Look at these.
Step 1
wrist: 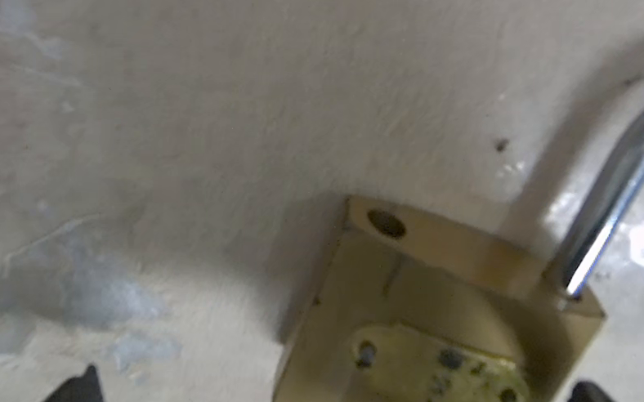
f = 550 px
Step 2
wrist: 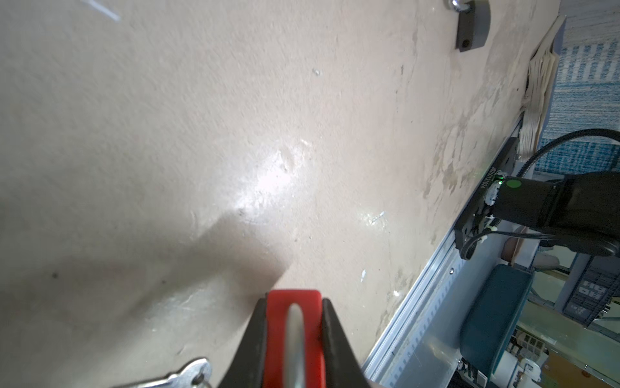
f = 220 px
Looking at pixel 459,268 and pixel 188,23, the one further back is pixel 459,268.
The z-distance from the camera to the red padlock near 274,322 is 7.7 cm.
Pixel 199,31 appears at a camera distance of 7.7 cm.
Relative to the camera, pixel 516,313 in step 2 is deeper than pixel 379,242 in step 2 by 26.6 cm.
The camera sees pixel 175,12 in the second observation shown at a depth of 7.1 cm.
